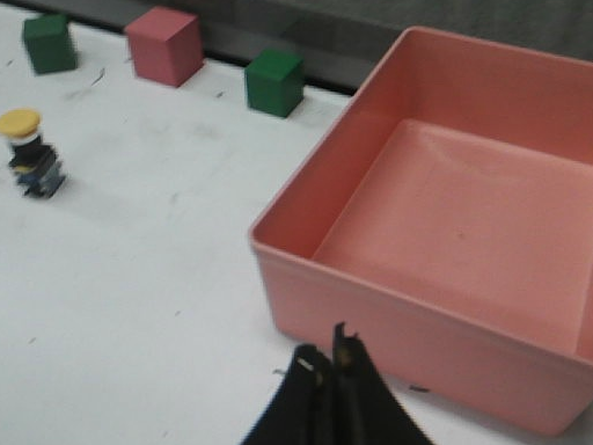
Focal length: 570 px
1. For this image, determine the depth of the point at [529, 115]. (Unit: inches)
21.7 inches
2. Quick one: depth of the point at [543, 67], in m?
0.515 metres
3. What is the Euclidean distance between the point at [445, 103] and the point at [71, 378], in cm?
42.7 centimetres
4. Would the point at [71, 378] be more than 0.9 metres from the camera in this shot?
no
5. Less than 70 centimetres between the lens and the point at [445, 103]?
yes
